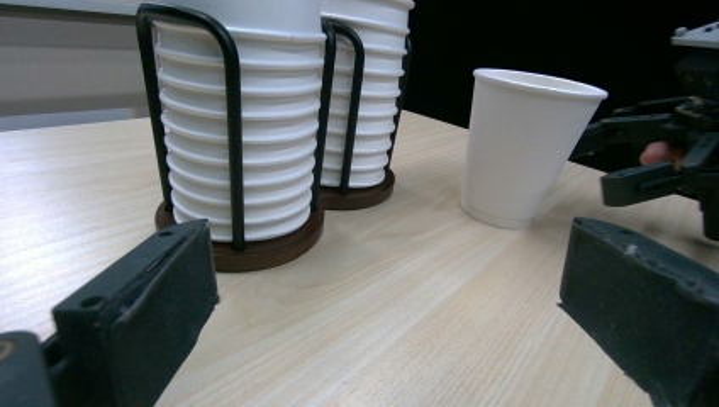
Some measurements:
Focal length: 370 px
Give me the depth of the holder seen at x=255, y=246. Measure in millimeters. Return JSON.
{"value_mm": 206}
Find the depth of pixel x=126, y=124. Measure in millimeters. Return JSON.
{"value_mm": 394}
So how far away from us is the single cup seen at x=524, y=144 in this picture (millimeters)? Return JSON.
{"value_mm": 255}
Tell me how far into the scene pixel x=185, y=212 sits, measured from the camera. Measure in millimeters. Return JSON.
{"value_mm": 207}
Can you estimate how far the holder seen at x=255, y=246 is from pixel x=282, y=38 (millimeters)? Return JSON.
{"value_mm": 109}
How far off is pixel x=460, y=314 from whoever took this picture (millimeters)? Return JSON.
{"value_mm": 194}
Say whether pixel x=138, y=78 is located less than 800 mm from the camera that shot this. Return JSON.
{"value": false}
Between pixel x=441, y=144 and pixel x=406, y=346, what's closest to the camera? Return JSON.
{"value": "pixel x=406, y=346"}
